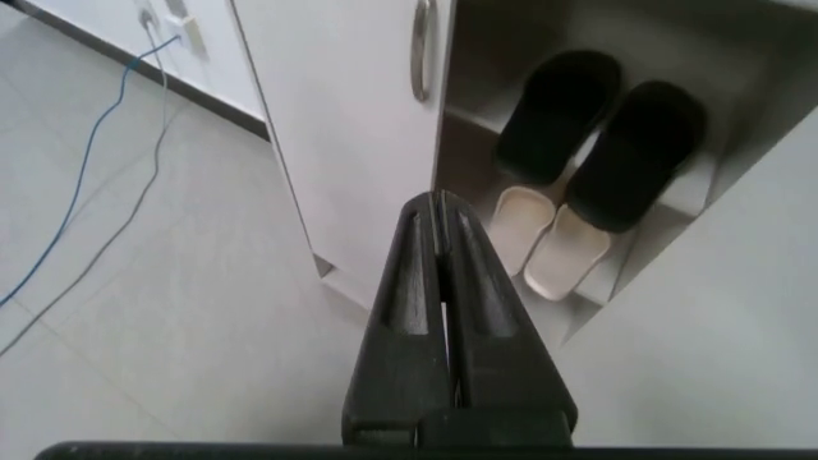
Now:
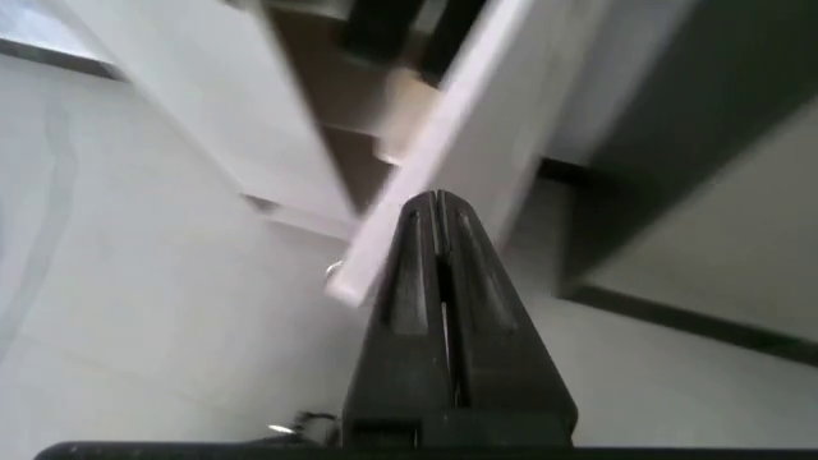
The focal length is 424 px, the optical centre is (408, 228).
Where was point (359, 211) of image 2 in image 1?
hidden
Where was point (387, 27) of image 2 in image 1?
[544, 154]
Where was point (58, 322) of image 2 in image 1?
[82, 324]
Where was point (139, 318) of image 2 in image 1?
[162, 344]
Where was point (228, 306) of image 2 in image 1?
[254, 358]
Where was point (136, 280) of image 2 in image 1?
[173, 304]
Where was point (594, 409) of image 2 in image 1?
out of view
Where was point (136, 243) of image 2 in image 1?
[186, 268]
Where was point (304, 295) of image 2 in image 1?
[334, 371]
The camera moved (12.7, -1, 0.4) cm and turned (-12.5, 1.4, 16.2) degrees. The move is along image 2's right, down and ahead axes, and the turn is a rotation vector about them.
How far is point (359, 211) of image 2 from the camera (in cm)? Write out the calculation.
Match in image 1: hidden, so can't triangulate
Estimated depth ~ 91.1 cm
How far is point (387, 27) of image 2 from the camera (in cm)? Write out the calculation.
Match in image 1: (544, 154)
Lens distortion: small
Corrected for the turn = (544, 154) rotated by (12.5, -1.4, -16.2) degrees = (501, 18)
Parallax in x = 501 - 387 = 114 px
Pixels from centre = 501 - 408 = 93 px
Depth = (focal length * move right - pixels from centre * move ahead) / parallax = (424 * 12.7 - 93 * 0.4) / 114 = (5384.8 - 37.2) / 114 = 5347.6 / 114 = 46.9 cm
